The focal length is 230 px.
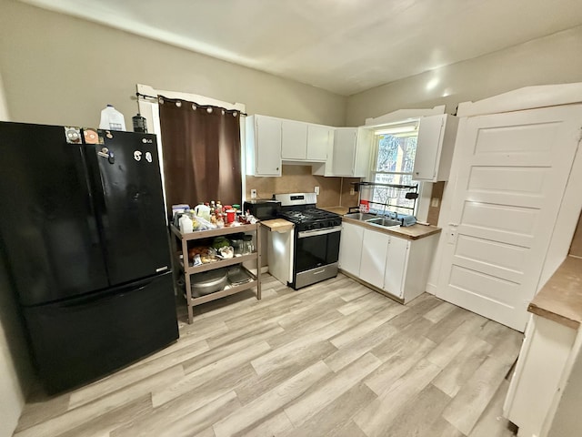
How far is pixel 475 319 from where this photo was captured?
2373mm

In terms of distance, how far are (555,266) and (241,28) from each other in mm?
3368

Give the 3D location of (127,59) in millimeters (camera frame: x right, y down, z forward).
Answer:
(-1477, -1436, 2039)

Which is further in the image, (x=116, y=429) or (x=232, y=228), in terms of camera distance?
(x=232, y=228)

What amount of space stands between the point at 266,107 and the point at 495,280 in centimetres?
321

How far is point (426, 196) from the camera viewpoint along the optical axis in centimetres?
275

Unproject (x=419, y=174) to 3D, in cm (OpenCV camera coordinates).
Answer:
(145, -50, 253)

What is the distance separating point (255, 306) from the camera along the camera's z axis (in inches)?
99.5

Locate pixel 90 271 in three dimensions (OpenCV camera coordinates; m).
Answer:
(-1.34, 0.35, 1.50)

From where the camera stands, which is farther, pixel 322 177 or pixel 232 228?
pixel 322 177

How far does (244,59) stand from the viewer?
246cm

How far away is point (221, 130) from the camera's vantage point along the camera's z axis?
101 inches

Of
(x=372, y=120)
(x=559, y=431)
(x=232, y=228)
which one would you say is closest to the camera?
(x=559, y=431)

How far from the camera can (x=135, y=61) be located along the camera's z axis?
2.08 m

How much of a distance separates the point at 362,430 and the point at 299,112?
3.33 meters

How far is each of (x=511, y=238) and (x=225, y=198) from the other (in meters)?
3.00

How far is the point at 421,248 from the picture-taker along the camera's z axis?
2572 mm

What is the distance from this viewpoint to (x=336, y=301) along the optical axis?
2.64 m

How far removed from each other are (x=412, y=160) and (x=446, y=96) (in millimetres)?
773

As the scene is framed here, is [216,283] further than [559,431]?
Yes

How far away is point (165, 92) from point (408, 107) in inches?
111

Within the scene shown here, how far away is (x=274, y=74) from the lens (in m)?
2.85

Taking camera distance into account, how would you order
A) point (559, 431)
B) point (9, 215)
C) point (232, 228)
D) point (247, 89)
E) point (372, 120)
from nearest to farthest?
point (559, 431) → point (9, 215) → point (232, 228) → point (247, 89) → point (372, 120)
